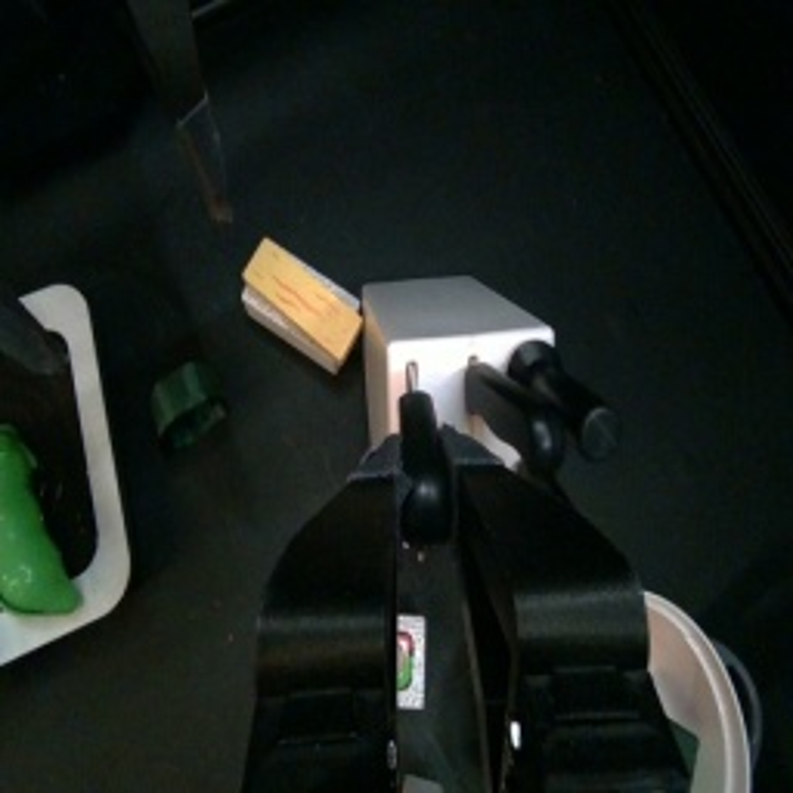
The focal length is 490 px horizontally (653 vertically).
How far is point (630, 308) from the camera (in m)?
0.36
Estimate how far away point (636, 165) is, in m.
0.39
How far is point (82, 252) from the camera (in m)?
0.33
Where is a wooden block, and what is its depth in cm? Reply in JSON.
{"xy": [305, 302], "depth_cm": 30.3}
